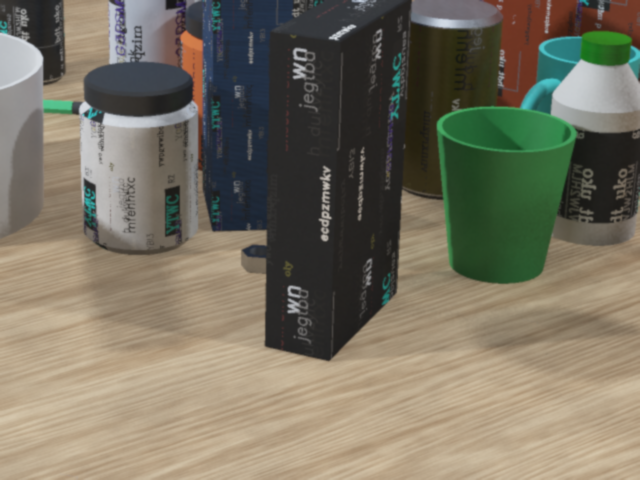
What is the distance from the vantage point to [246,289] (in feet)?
3.166

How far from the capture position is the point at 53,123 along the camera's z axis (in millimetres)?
1224

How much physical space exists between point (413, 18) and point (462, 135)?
104 millimetres

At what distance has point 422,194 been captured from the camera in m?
1.102

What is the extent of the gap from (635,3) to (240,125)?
293 mm

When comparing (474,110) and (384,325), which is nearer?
(384,325)

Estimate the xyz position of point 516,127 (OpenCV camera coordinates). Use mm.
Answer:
(118, -68, 1011)

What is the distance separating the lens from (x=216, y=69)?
3.286 ft

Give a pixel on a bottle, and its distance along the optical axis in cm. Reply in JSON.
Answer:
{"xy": [600, 144], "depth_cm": 101.4}

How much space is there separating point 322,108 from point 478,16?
26.6cm

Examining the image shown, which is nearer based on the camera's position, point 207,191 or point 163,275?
point 163,275

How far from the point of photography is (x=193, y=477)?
30.37 inches

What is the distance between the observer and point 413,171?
110.0 centimetres

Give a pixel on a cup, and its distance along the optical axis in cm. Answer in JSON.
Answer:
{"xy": [502, 189], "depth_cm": 95.0}

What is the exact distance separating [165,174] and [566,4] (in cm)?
33.1

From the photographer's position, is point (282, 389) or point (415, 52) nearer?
point (282, 389)

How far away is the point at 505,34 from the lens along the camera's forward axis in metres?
1.183

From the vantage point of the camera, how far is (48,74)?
130.1 cm

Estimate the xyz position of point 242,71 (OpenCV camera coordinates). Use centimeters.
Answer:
(-4.6, -10.1, 100.5)
